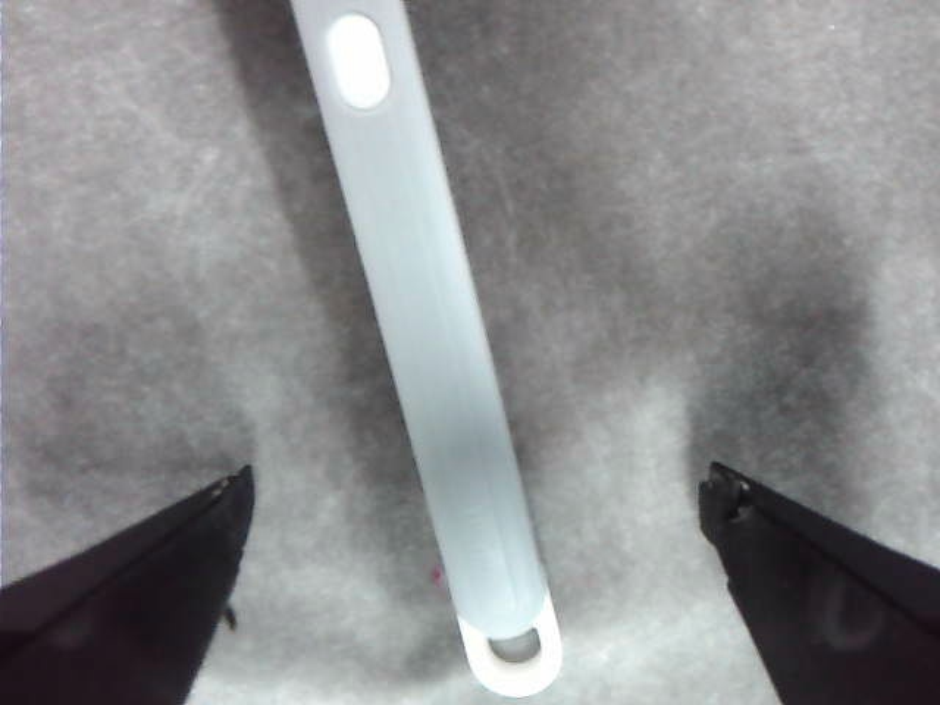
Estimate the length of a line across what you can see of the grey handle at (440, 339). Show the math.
Actual span ≈ 1.9 cm
Endpoints: (386, 354), (484, 328)
Apparent span = √((484 − 386)² + (354 − 328)²) = 101 px
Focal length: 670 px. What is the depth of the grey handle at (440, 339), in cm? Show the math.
Distance from the camera = focal length × actual span ÷ apparent span = 670 × 1.9 ÷ 101 = 12.6 cm
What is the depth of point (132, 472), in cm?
13.6
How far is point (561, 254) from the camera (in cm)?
13.9
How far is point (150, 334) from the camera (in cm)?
13.7
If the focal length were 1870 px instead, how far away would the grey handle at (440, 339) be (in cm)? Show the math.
Distance from the camera = focal length × actual span ÷ apparent span = 1870 × 1.9 ÷ 101 = 35.2 cm
